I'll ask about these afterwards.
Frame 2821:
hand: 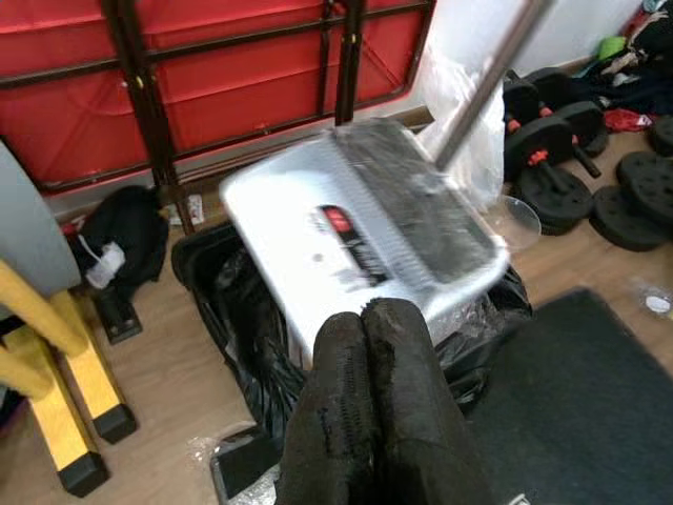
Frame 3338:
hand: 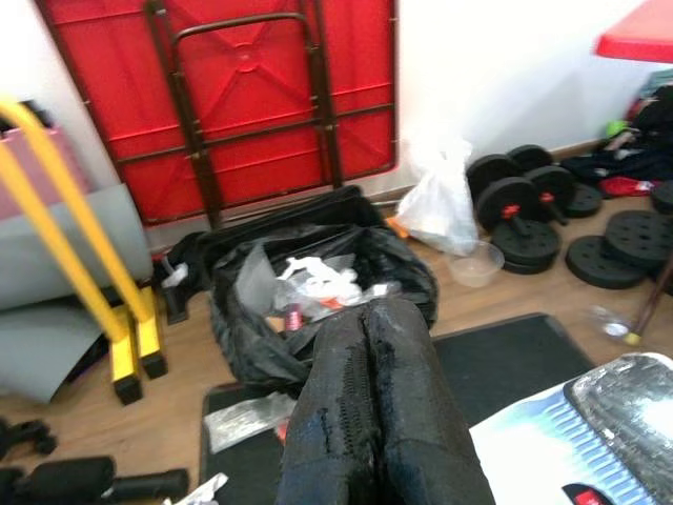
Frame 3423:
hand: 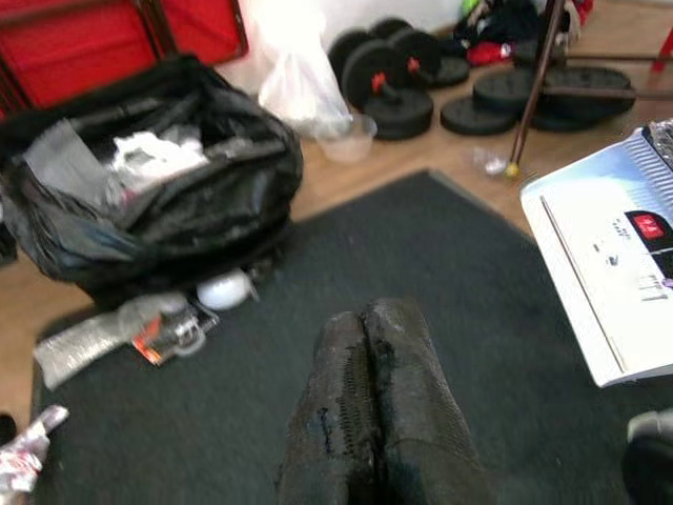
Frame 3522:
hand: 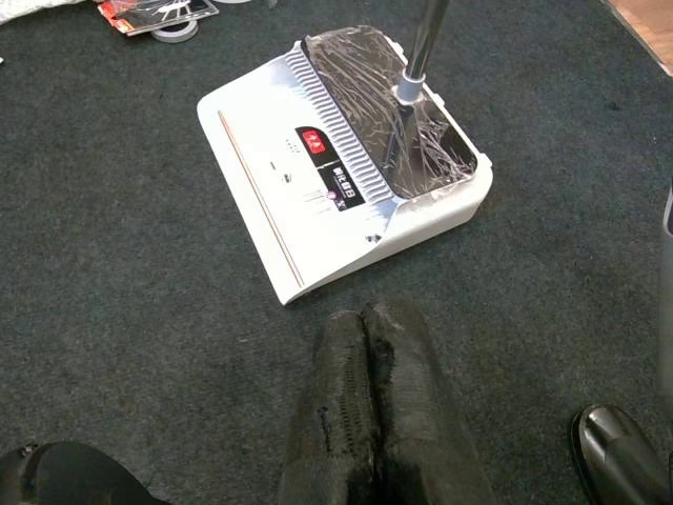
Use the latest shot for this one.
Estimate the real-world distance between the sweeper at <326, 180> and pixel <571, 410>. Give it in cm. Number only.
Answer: 31.9
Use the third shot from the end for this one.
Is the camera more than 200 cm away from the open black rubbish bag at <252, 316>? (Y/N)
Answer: N
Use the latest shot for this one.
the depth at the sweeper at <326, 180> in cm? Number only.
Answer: 45.6
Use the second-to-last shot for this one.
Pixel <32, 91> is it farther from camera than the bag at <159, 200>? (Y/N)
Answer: Y
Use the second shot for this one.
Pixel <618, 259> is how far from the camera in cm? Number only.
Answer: 123.4
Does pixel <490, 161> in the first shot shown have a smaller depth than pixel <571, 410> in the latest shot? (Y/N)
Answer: N
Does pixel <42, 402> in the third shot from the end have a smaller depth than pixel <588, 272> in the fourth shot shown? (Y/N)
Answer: N
